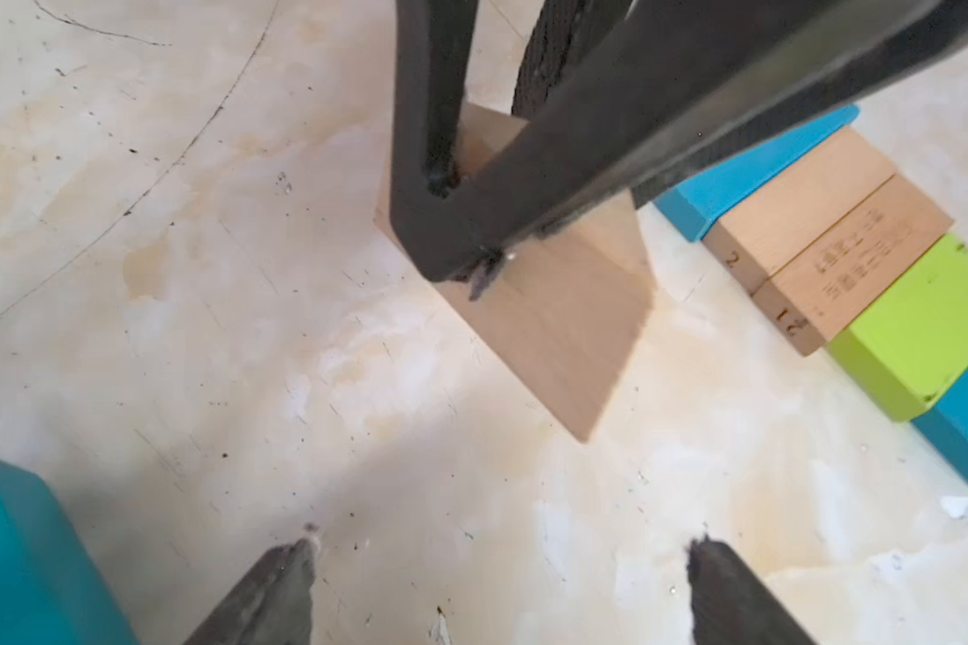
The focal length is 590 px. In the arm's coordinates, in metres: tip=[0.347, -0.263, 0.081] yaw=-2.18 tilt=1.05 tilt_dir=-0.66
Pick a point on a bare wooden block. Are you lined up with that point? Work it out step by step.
Bare wooden block: pixel (803, 202)
Where the gripper would land if lowered vertically: (466, 608)
Gap right in the image ≈ 0.116 m
Gap up in the image ≈ 0.115 m
Image right, in the arm's axes = (cos(yaw), sin(yaw)) = (cos(-2.18), sin(-2.18)) = (-0.572, -0.820)
Image up, in the arm's axes = (-sin(yaw), cos(yaw)) = (0.820, -0.572)
Move = gap right · image right + gap up · image up = 0.116 · (-0.572, -0.820) + 0.115 · (0.820, -0.572) = (0.028, -0.161) m
Goal = tip + move = (0.347, -0.263) + (0.028, -0.161) = (0.375, -0.424) m
Distance to move = √(0.028² + (-0.161)²) = 0.163 m
Lined up (within 0.02 m)? 0.163 ≥ 0.02, so no
